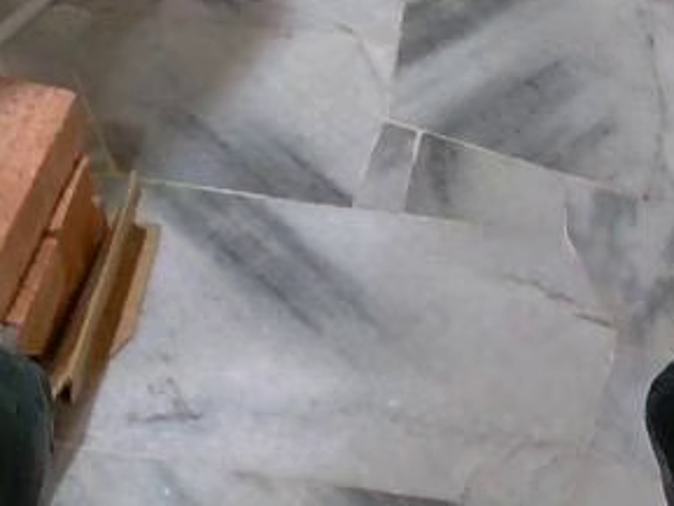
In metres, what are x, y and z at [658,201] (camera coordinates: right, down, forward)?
(0.356, -0.055, 1.072)

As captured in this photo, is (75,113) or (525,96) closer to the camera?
(75,113)

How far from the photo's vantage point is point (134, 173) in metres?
1.017

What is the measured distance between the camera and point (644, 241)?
3.398ft

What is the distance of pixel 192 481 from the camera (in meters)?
0.826

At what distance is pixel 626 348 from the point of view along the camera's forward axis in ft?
3.119

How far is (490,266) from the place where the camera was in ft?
3.264

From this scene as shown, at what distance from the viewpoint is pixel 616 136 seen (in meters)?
1.125

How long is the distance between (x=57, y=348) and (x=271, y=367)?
202 millimetres

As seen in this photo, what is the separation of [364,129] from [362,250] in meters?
0.173

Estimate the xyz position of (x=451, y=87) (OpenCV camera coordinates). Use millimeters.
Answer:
(135, -195, 1148)

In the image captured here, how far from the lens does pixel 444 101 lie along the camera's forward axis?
3.718ft

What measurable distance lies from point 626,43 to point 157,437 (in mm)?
776

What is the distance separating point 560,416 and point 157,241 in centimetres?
43.9

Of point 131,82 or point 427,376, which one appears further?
point 131,82

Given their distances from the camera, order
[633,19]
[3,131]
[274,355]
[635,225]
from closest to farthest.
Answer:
1. [3,131]
2. [274,355]
3. [635,225]
4. [633,19]

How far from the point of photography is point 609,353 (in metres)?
0.947

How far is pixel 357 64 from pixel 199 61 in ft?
0.624

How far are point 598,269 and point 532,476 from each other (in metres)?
0.255

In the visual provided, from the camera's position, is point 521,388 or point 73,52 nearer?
point 521,388

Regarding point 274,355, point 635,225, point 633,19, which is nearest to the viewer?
point 274,355

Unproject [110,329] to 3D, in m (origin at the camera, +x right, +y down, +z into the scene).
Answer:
(-0.219, 0.075, 0.901)

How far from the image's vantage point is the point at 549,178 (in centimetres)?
107.6
